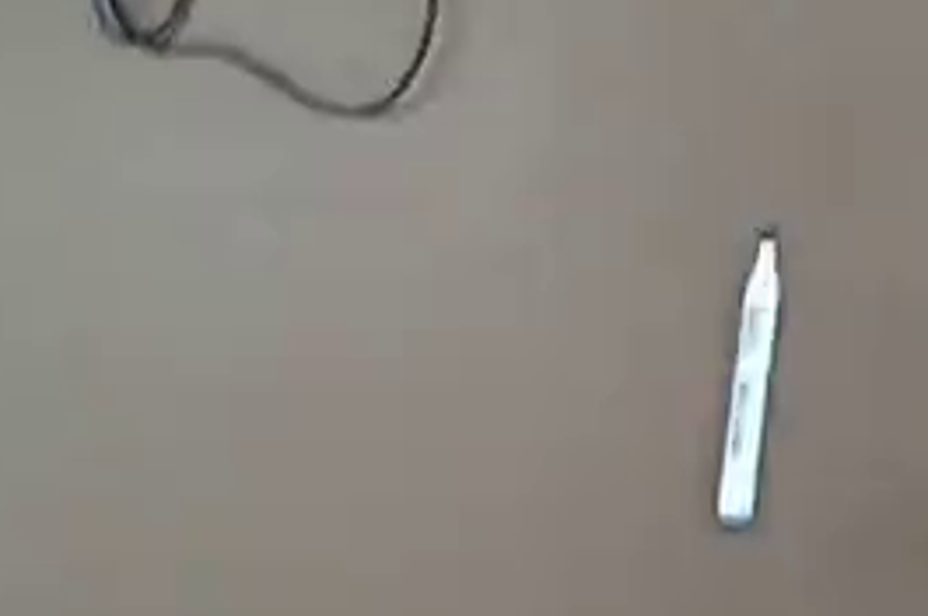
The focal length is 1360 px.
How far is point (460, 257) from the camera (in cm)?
63.6
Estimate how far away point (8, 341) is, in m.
0.657
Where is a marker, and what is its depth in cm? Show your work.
Position in the image: (765, 292)
Edge pixels: (734, 527), (768, 232)
Apparent size = √((768 - 734)² + (527 - 232)²) = 297 px
Real size ≈ 13.6 cm
Distance = focal length × real size / apparent size = 1360 × 13.6 / 297 = 62.3 cm
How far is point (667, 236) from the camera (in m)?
0.627
